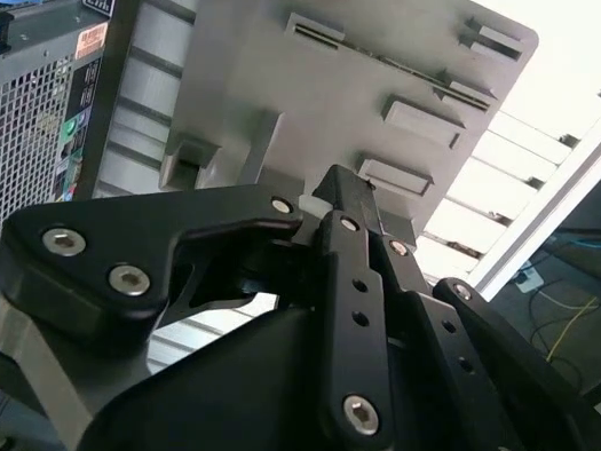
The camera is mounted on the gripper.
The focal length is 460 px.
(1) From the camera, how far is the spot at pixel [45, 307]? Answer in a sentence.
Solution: Along the camera's viewing axis, the spot at pixel [45, 307] is 73 millimetres out.
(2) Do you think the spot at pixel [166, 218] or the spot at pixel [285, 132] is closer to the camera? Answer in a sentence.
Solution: Between the spot at pixel [166, 218] and the spot at pixel [285, 132], the lens is nearest to the spot at pixel [166, 218].
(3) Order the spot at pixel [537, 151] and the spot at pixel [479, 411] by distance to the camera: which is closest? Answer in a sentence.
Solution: Between the spot at pixel [479, 411] and the spot at pixel [537, 151], the nearer to the camera turns out to be the spot at pixel [479, 411].
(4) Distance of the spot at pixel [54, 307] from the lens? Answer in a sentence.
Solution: The distance between the lens and the spot at pixel [54, 307] is 72 millimetres.
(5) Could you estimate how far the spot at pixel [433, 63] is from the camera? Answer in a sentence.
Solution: The spot at pixel [433, 63] appears at a camera distance of 300 millimetres.
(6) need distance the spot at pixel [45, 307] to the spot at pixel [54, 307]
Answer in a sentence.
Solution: Measured point to point, the spot at pixel [45, 307] and the spot at pixel [54, 307] are 2 millimetres apart.
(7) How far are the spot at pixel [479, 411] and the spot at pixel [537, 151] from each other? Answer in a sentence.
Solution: The straight-line distance between the spot at pixel [479, 411] and the spot at pixel [537, 151] is 316 millimetres.
